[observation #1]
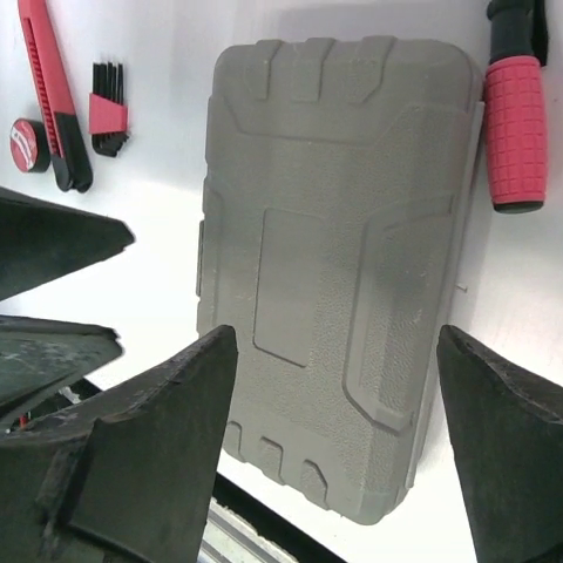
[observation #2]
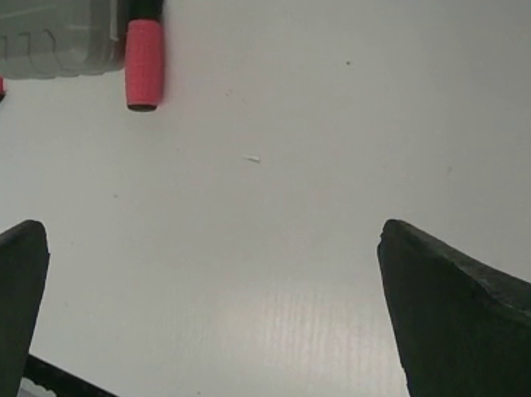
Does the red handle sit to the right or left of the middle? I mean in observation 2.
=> left
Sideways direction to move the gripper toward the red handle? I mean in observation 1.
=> right
